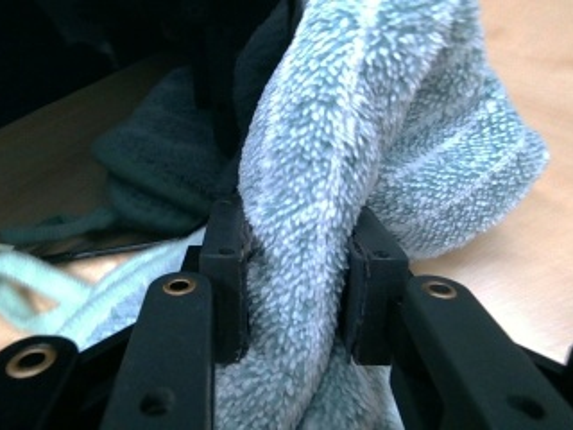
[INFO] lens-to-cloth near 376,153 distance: 9.1cm
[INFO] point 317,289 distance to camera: 8.2cm
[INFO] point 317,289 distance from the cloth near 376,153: 3.4cm
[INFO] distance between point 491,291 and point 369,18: 9.1cm
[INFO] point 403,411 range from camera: 7.4cm
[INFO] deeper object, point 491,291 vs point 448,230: point 491,291
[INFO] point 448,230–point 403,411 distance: 5.0cm
